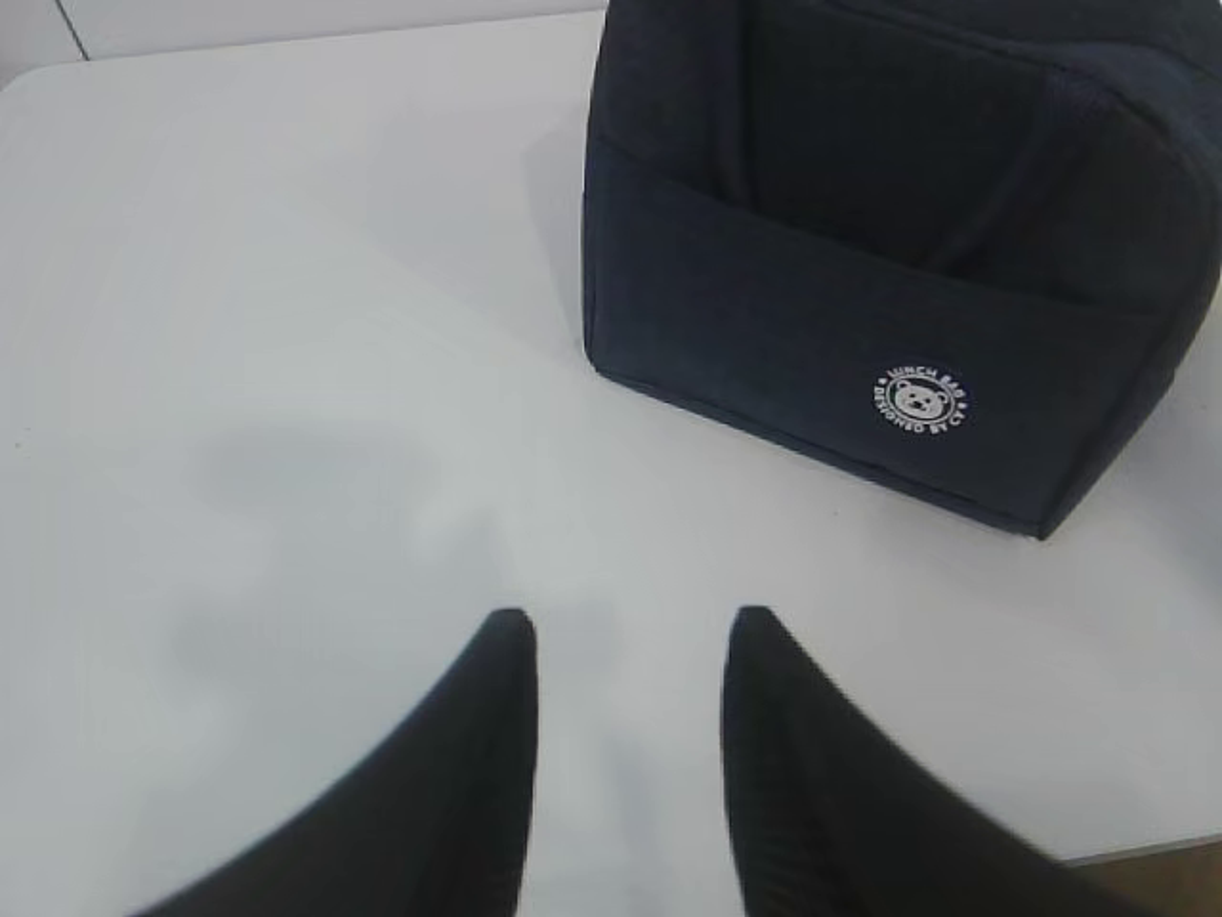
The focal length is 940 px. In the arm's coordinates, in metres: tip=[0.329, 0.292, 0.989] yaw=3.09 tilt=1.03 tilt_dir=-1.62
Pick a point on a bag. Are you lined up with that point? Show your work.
Bag: at (898, 249)
Going straight down, the gripper lands: below the picture
Offset right in the picture ≈ 0.086 m
Offset up in the picture ≈ 0.179 m
Picture right, in the arm's axes = (cos(yaw), sin(yaw)) = (cos(3.09), sin(3.09)) = (-0.999, 0.052)
Picture up, in the arm's axes = (-sin(yaw), cos(yaw)) = (-0.052, -0.999)
Move = offset right * picture right + offset up * picture up = 0.086 * (-0.999, 0.052) + 0.179 * (-0.052, -0.999) = (-0.095, -0.174) m
Target = tip + move = (0.329, 0.292) + (-0.095, -0.174) = (0.234, 0.118) m
Distance to move = sqrt((-0.095)^2 + (-0.174)^2) = 0.198 m
Lined up (within 0.02 m)? 0.198 >= 0.02, so no
